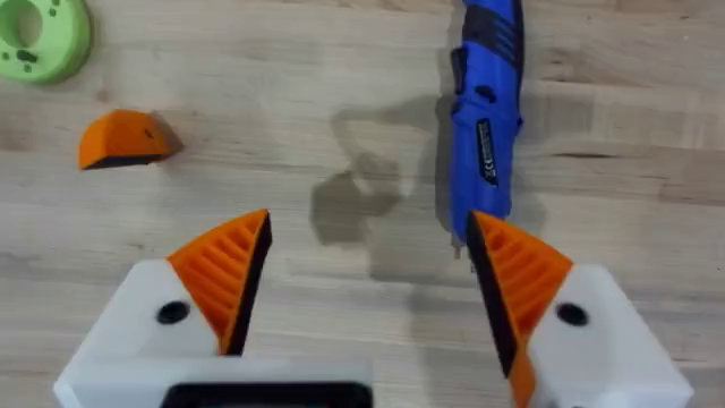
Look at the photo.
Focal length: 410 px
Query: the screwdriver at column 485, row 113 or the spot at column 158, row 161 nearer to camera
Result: The screwdriver at column 485, row 113 is closer to the camera.
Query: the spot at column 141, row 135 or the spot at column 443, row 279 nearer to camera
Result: The spot at column 141, row 135 is closer to the camera.
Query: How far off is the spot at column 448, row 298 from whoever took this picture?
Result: The spot at column 448, row 298 sits about 37.1 cm away.
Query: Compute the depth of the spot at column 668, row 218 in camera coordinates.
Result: Estimated at 35.7 cm.
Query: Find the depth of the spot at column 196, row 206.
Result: I'd say 36.2 cm.
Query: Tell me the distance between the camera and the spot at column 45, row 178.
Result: I'd say 36.0 cm.
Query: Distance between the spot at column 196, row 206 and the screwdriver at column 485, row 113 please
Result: I'd say 25.3 cm.
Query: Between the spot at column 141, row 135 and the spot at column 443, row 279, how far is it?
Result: 27.5 cm or so.
